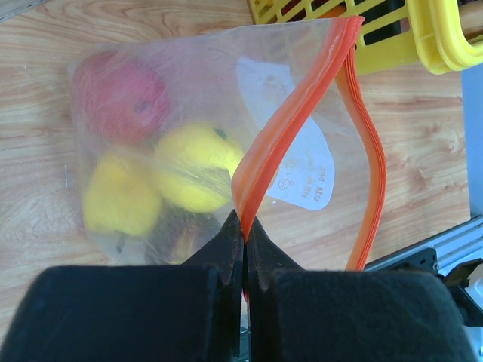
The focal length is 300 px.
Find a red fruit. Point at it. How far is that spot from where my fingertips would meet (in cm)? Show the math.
Where the fingertips would meet: pixel (244, 220), depth ~ 14.9 cm
Red fruit: pixel (121, 99), depth ~ 30.9 cm
Forward = object depth - fingertip depth = 30.9 - 14.9 = 16.0 cm
Right of the fingertips ~ -13.0 cm
Down from the fingertips ~ -10.7 cm
Distance = sqrt(forward**2 + right**2 + down**2) = sqrt(16.0**2 + (-13.0)**2 + (-10.7)**2) = 23.2 cm
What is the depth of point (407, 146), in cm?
52.5
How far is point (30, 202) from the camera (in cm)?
27.8
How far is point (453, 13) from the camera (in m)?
0.169
